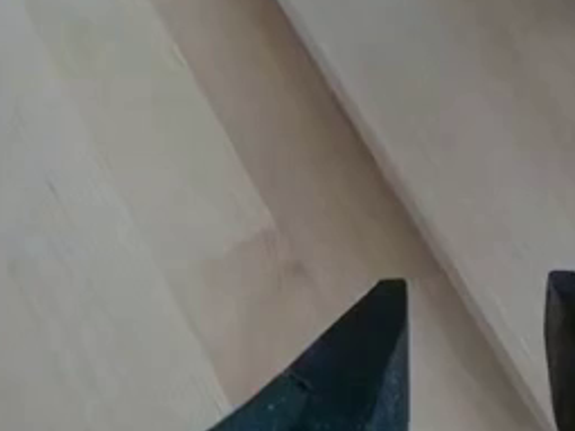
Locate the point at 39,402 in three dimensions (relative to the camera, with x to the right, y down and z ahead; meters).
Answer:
(-0.084, 0.065, 0.272)

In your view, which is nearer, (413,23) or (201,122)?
(413,23)

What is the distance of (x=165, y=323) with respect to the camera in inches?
11.06

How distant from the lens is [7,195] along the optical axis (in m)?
0.294

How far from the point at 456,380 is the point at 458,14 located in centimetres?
14.2

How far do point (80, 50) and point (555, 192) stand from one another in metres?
0.200

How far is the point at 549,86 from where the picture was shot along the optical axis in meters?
0.269

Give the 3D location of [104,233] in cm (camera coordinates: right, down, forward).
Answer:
(-6.7, 0.7, 29.1)

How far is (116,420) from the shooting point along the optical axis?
0.886 feet

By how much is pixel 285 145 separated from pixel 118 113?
67 millimetres

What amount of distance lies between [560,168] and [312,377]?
212mm

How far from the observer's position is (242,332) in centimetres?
28.0

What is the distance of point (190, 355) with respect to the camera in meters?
0.277

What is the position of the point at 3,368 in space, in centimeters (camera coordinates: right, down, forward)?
(-9.8, 5.4, 27.5)

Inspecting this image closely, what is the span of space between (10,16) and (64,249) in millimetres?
103

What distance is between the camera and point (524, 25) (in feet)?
0.907

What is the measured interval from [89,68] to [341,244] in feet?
0.413

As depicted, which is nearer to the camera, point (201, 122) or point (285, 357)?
point (285, 357)

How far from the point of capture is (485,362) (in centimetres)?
27.9

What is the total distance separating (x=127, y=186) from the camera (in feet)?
0.974
